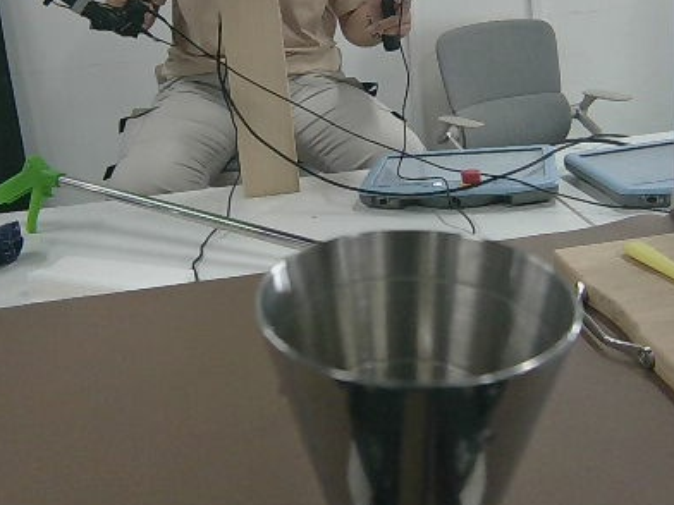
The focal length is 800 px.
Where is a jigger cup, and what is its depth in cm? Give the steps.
Pixel: (408, 433)
Edge pixels: (284, 395), (547, 395)
Span in the image = 547 − 284 = 263 px
Actual span ≈ 6.8 cm
Distance = focal length × actual span ÷ span in the image = 800 × 6.8 ÷ 263 = 20.7 cm
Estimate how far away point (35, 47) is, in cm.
243.2
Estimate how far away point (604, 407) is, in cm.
46.9
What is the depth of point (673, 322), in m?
0.526
